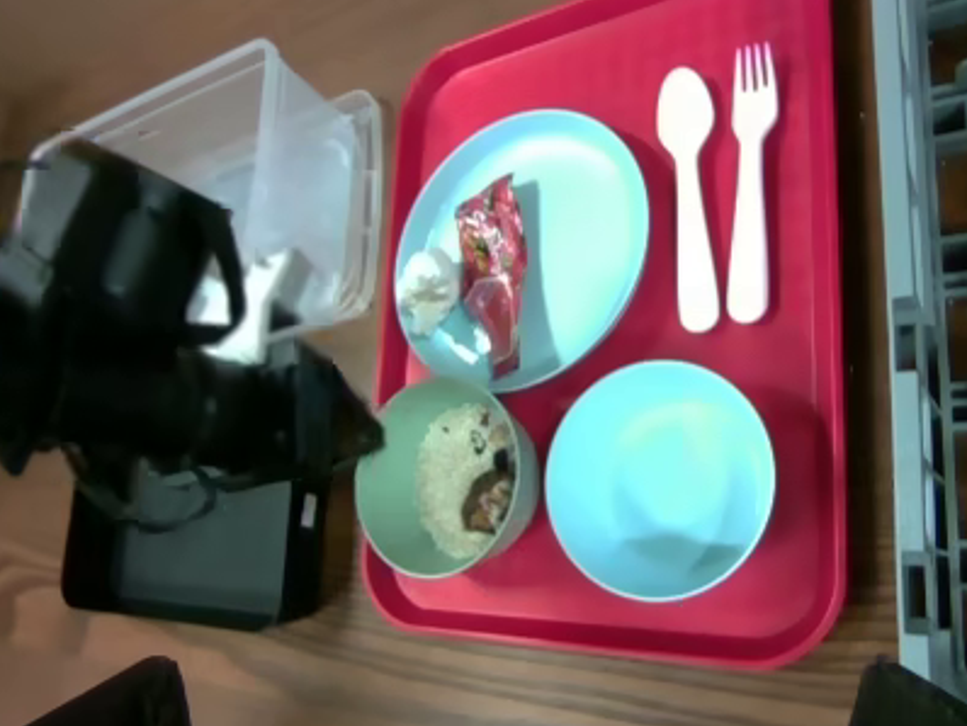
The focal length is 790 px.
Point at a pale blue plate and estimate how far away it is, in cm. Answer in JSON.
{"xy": [659, 484], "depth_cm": 43.3}
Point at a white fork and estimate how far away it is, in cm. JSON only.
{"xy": [751, 69], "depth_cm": 44.2}
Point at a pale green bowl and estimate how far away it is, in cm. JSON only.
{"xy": [399, 537], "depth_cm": 50.0}
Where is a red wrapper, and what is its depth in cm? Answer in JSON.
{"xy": [492, 239], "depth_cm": 51.3}
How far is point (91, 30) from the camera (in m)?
0.837
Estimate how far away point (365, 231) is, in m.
0.586
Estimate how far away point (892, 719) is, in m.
0.085
